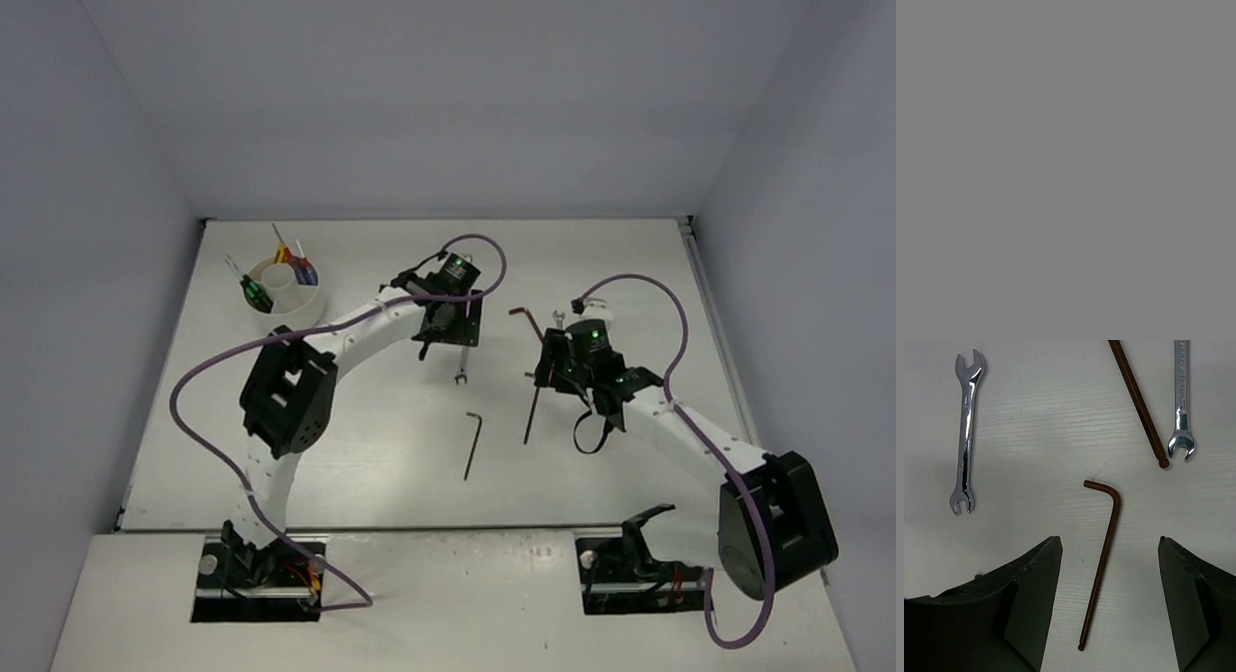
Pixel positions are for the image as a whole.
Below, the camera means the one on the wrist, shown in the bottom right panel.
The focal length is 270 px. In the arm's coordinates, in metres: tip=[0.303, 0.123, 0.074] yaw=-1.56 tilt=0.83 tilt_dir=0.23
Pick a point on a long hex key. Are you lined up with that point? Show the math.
Long hex key: pixel (1138, 402)
Spot straight below the gripper: (1130, 526)
Error right in the image ≈ 0.008 m
Error up in the image ≈ 0.095 m
Image right, in the arm's axes = (cos(yaw), sin(yaw)) = (cos(-1.56), sin(-1.56)) = (0.011, -1.000)
Image up, in the arm's axes = (-sin(yaw), cos(yaw)) = (1.000, 0.011)
Move = error right × image right + error up × image up = 0.008 × (0.011, -1.000) + 0.095 × (1.000, 0.011) = (0.095, -0.007) m
Goal = tip + move = (0.303, 0.123) + (0.095, -0.007) = (0.398, 0.116) m
Length of the move = √(0.095² + (-0.007)²) = 0.095 m
Lined up (within 0.02 m)? 0.095 ≥ 0.02, so no
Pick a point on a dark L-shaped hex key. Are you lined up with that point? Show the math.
Dark L-shaped hex key: pixel (1105, 561)
Spot straight below the gripper: (1130, 526)
Error right in the image ≈ -0.020 m
Error up in the image ≈ -0.029 m
Image right, in the arm's axes = (cos(yaw), sin(yaw)) = (cos(-1.56), sin(-1.56)) = (0.011, -1.000)
Image up, in the arm's axes = (-sin(yaw), cos(yaw)) = (1.000, 0.011)
Move = error right × image right + error up × image up = -0.020 × (0.011, -1.000) + (-0.029) × (1.000, 0.011) = (-0.029, 0.020) m
Goal = tip + move = (0.303, 0.123) + (-0.029, 0.020) = (0.274, 0.143) m
Length of the move = √((-0.029)² + 0.020²) = 0.035 m
Lined up (within 0.02 m)? 0.035 ≥ 0.02, so no
